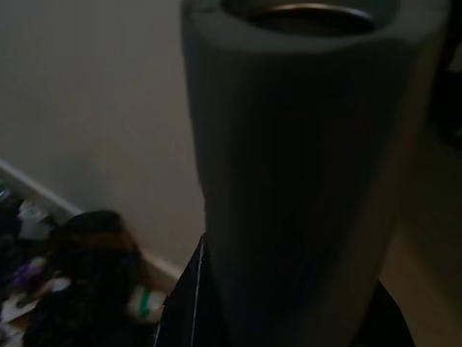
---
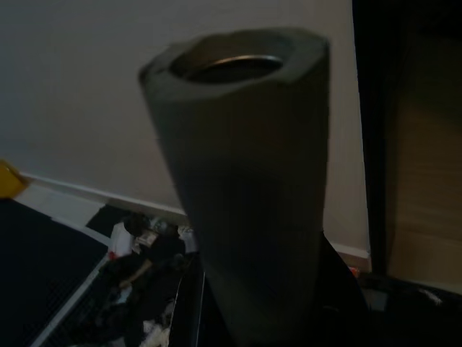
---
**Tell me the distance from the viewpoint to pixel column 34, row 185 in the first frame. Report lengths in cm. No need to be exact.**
71 cm

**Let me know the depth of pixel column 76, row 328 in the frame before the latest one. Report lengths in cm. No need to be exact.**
52 cm

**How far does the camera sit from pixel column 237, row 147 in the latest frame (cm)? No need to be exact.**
7 cm

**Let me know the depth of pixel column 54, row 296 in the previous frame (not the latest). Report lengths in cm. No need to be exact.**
56 cm

